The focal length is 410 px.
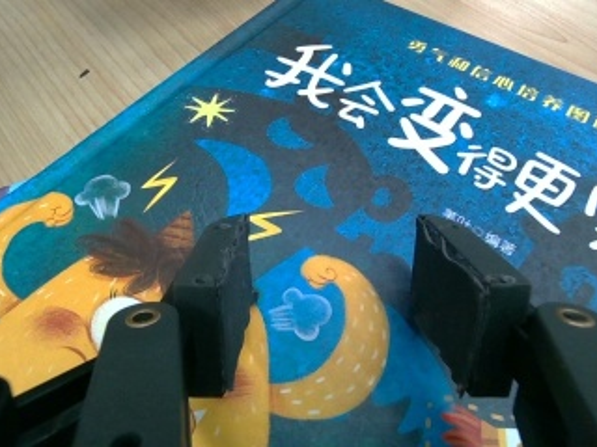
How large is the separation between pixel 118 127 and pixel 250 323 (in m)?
0.086

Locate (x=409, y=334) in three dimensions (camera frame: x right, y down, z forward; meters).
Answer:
(0.028, 0.028, 0.103)

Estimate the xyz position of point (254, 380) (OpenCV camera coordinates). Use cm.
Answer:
(-1.1, 3.8, 9.7)

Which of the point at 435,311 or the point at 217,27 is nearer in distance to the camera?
the point at 435,311

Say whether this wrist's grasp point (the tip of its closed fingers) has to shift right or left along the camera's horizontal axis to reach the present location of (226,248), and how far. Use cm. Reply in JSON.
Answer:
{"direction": "left", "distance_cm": 2.3}

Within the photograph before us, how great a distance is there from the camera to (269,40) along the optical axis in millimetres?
168

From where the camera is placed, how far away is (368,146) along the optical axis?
13.7cm

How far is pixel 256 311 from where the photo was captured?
10.6 centimetres

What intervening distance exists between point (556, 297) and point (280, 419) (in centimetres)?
8.0

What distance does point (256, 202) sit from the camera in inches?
4.90

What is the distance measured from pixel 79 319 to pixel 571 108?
0.175 metres

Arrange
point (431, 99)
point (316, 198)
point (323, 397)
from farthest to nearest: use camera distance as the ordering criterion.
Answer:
point (431, 99), point (316, 198), point (323, 397)

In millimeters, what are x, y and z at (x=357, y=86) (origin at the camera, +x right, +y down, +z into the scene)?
(22, -52, 152)

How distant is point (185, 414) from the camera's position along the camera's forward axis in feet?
0.169

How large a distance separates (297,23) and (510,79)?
89 mm

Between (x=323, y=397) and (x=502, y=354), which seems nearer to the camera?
(x=502, y=354)

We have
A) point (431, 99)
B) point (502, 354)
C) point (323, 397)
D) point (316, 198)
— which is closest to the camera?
point (502, 354)

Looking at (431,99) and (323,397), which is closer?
(323,397)

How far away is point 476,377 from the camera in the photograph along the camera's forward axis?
0.232 ft

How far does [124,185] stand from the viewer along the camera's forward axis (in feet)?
0.421

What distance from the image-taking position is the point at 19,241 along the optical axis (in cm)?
11.8

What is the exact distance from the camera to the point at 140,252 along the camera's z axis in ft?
0.380

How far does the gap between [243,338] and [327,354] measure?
0.069 feet

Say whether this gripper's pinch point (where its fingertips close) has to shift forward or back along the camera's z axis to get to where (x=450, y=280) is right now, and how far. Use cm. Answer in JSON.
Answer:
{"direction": "back", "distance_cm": 3.7}

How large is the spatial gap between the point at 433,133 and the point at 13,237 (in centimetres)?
13.7

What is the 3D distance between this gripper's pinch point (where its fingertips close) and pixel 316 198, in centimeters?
2.0

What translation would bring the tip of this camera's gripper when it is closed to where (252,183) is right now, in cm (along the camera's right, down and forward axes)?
(-2.4, -1.9, 1.6)
